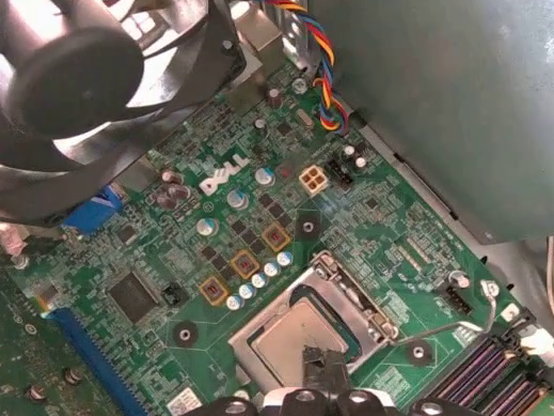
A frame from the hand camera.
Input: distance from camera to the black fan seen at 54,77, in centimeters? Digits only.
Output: 10.2
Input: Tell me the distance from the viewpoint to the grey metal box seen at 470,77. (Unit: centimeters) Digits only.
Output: 11.9
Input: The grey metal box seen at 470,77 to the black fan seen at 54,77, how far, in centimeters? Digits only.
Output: 11.0
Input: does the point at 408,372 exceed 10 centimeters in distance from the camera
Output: yep
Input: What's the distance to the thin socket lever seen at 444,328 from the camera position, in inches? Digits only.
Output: 7.5
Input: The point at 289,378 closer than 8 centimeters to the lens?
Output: nope
